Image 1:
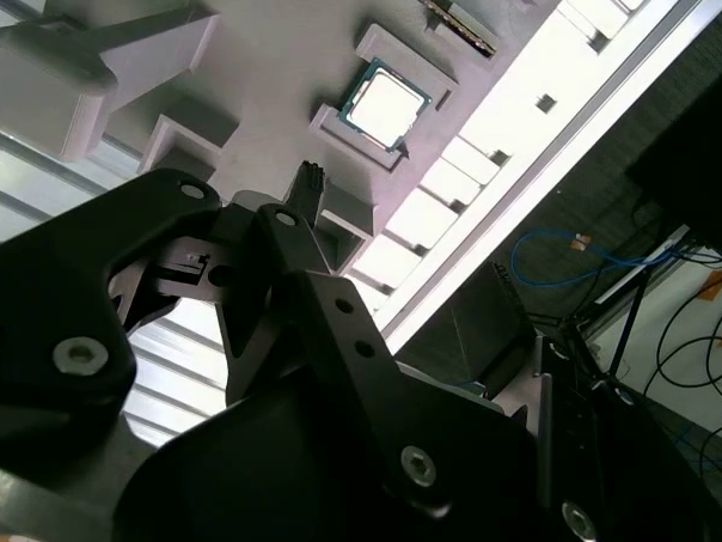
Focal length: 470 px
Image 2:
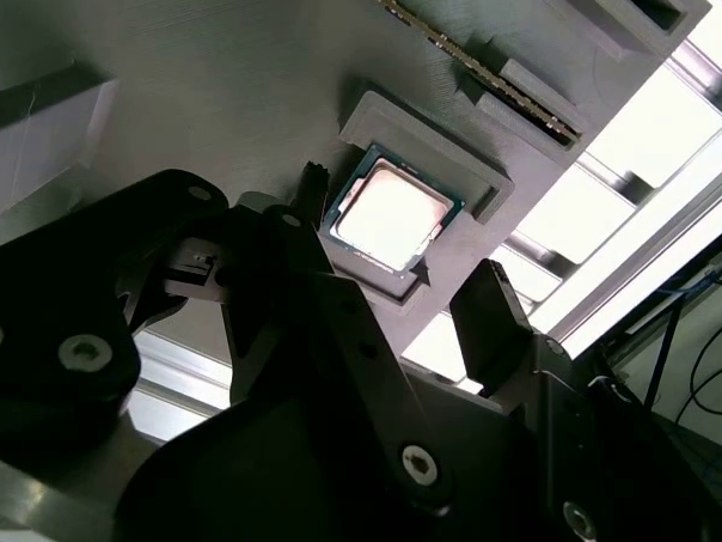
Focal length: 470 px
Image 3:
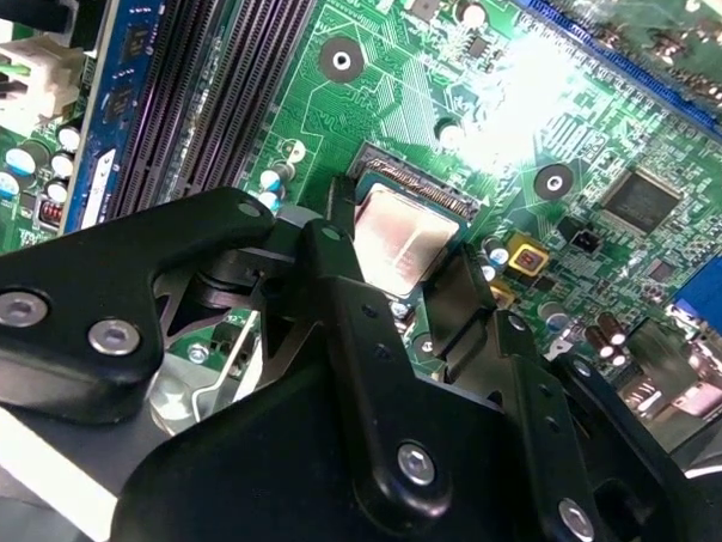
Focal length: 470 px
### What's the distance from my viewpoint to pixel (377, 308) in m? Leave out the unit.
0.090

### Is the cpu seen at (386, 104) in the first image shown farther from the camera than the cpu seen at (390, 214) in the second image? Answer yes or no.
Yes.

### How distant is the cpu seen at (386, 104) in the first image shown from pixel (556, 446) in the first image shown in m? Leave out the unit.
0.209

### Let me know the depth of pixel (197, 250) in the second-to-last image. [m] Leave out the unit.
0.101

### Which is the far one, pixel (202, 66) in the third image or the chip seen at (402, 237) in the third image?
chip seen at (402, 237) in the third image

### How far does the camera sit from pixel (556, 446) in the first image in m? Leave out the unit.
0.083

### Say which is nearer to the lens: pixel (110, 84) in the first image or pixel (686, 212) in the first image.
pixel (110, 84) in the first image

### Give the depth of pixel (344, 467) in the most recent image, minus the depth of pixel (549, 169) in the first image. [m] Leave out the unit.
-0.229

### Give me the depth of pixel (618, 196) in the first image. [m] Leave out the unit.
1.235

